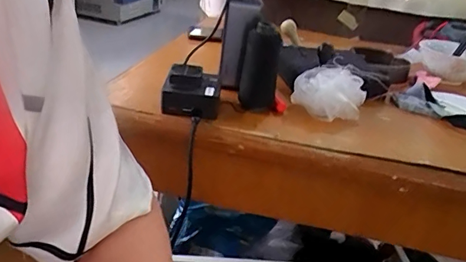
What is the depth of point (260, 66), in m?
0.607
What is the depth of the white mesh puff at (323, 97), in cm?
65.1
